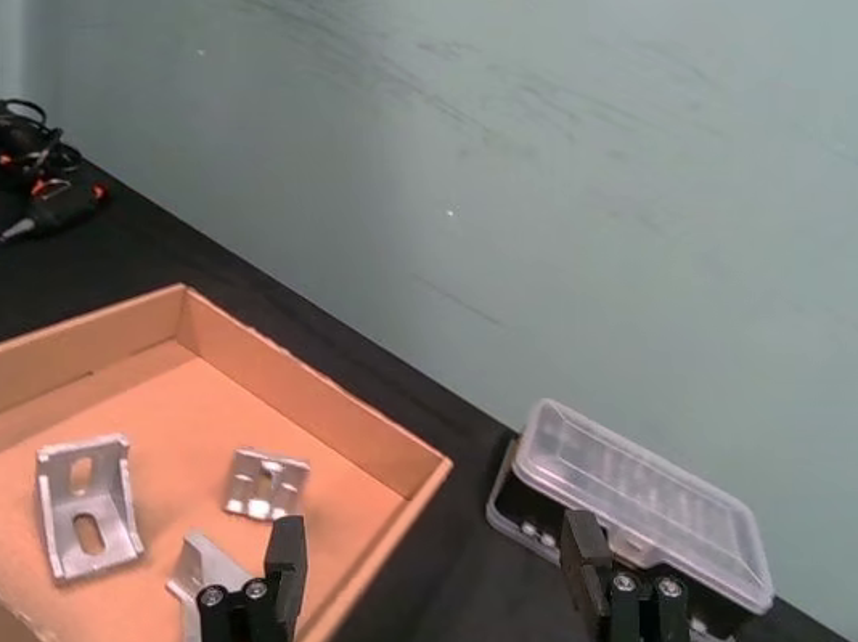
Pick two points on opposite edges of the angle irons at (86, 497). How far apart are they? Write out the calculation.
Real size: about 5.5 cm
Endpoints: (78, 443), (98, 573)
Size in pixels = sqrt((98 - 78)^2 + (573 - 443)^2) = 132 px
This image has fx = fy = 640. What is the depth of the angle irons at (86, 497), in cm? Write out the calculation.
Distance from the camera = focal length * real size / size in pixels = 640 * 5.5 / 132 = 26.7 cm
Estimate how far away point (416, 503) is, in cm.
31.0
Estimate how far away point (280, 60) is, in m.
0.78
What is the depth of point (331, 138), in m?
0.78
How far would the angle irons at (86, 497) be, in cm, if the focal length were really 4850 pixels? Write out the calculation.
Distance from the camera = focal length * real size / size in pixels = 4850 * 5.5 / 132 = 202.1 cm
